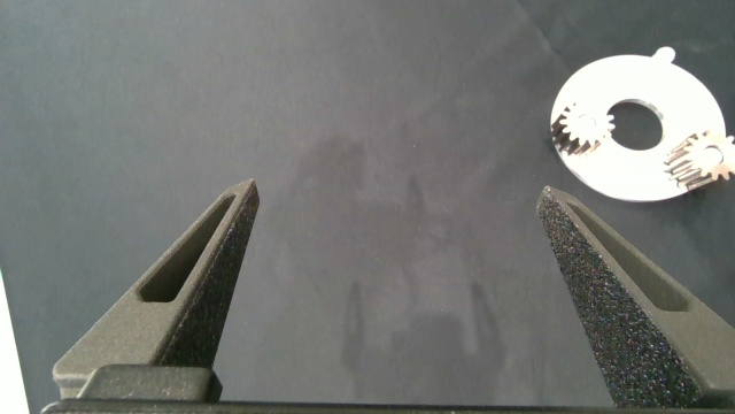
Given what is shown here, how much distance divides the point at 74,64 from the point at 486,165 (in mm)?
465

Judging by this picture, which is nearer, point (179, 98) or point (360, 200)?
point (360, 200)

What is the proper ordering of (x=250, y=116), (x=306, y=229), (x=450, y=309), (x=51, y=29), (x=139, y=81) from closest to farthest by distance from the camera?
(x=450, y=309)
(x=306, y=229)
(x=250, y=116)
(x=139, y=81)
(x=51, y=29)

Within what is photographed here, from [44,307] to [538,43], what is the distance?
54.0cm

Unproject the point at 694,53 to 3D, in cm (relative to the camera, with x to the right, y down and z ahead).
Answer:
(30.3, -14.1, 34.2)

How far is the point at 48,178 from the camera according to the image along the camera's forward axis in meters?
0.386

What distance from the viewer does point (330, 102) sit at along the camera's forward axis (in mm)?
371

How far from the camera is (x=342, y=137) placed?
0.361 metres

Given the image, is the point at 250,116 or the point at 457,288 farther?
the point at 250,116

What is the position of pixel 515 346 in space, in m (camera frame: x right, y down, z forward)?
(0.120, 0.114, 0.301)

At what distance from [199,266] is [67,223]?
15.33 inches

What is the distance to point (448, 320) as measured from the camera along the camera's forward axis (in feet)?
1.023

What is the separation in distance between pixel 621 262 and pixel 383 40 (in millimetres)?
344

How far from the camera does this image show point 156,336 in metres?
0.068

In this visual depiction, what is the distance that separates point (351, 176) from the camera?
35.0cm

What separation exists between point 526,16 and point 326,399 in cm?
40.5

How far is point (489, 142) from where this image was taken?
1.128 feet

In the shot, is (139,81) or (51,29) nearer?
(139,81)

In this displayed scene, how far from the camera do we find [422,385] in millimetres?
302

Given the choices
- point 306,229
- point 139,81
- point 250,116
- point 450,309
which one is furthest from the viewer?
point 139,81

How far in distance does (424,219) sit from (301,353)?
0.518 ft

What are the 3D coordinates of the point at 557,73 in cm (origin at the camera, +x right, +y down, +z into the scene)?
(18.1, -12.7, 35.3)

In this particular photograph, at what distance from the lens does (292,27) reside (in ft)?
1.305
